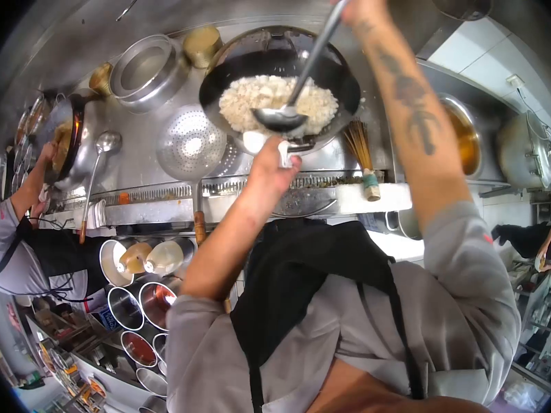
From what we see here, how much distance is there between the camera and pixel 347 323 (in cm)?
17.7

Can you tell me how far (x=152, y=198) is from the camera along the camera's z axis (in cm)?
73.7

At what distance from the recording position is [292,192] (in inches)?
25.58

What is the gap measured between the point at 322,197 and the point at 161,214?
55.2 cm

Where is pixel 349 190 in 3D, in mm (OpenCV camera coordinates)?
(236, -52, 646)

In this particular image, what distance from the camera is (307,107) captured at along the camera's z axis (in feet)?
1.78

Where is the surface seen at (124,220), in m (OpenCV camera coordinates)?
(-0.591, 0.052, 0.671)

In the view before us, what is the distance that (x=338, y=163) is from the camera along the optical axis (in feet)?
2.42

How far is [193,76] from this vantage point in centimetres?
73.1

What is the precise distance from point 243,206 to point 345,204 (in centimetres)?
40.5

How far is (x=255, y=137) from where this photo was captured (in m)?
0.39

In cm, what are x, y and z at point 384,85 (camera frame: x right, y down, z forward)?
(14.6, -16.6, 22.3)

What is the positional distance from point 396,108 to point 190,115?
647 millimetres

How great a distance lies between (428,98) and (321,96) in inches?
15.98

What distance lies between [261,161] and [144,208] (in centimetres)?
56.6

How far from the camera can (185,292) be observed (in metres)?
0.32

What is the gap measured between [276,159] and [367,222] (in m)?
1.10

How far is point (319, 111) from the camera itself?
1.728 feet
